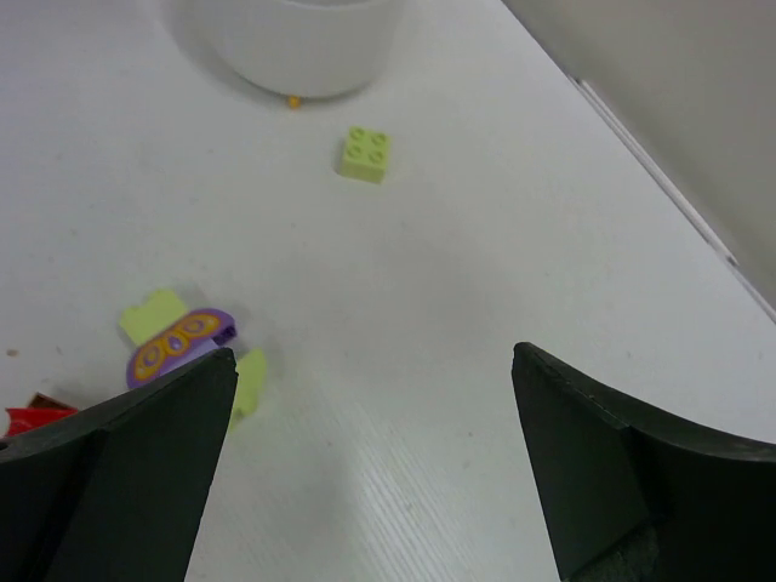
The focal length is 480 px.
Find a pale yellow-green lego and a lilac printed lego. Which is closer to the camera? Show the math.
Pale yellow-green lego: at (366, 155), depth ≈ 34.5 cm
Lilac printed lego: at (183, 342), depth ≈ 25.7 cm
Depths: 25.7 < 34.5
Closer to the camera: lilac printed lego
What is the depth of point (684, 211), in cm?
44.1
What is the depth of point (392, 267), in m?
0.338
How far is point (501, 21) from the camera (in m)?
0.465
